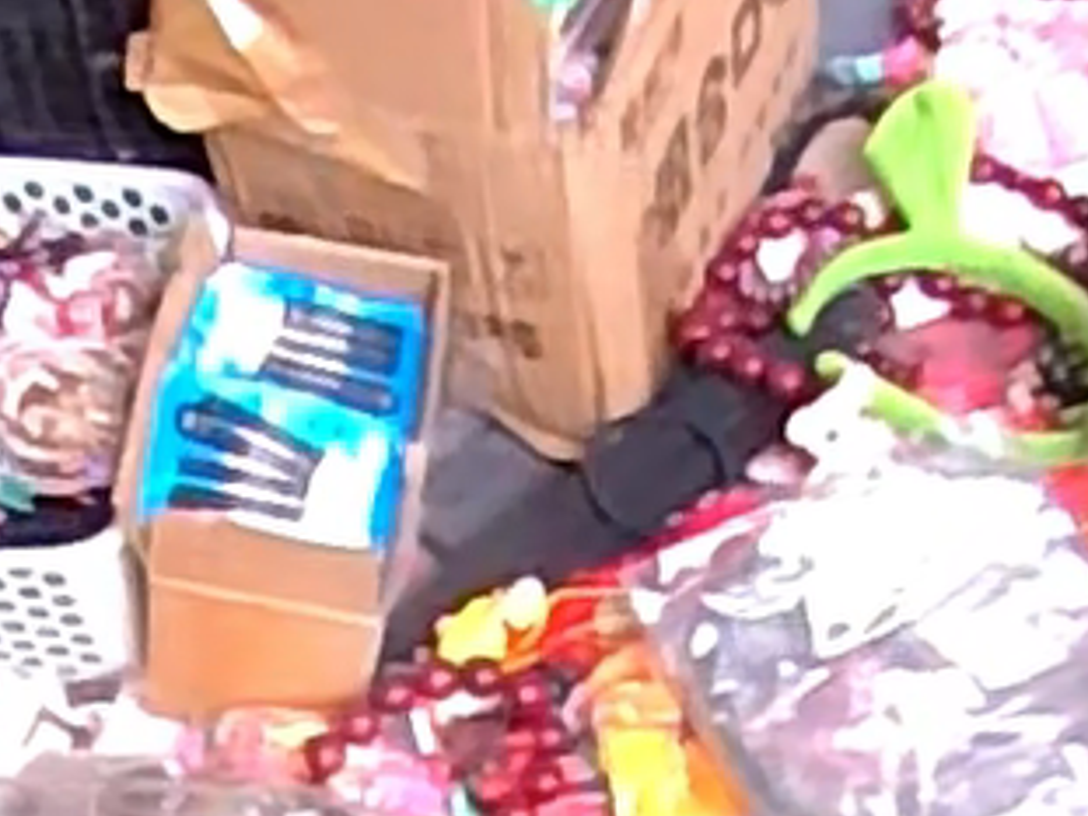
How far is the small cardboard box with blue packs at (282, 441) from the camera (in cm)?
77.0
